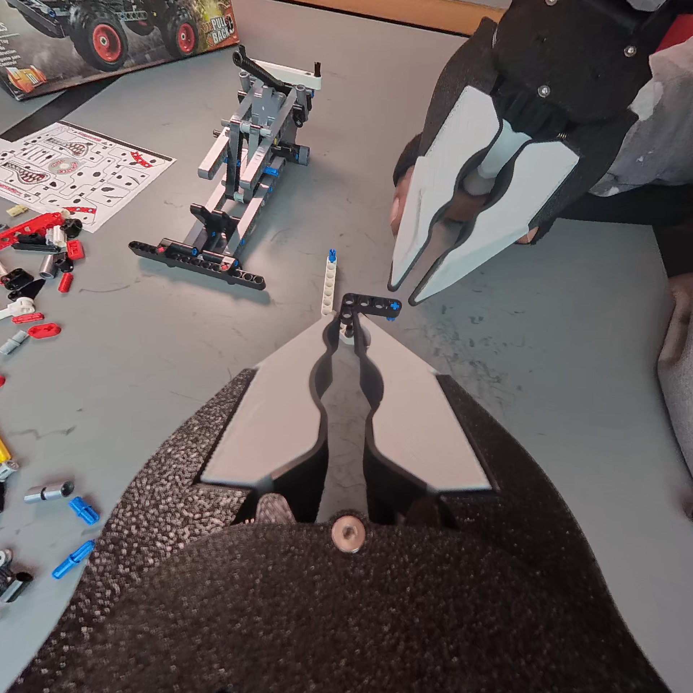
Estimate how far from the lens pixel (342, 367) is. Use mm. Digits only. 189
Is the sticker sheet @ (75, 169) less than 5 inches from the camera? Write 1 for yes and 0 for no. 0
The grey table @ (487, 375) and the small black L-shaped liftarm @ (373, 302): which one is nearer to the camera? small black L-shaped liftarm
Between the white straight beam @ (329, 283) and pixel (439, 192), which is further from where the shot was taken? white straight beam @ (329, 283)
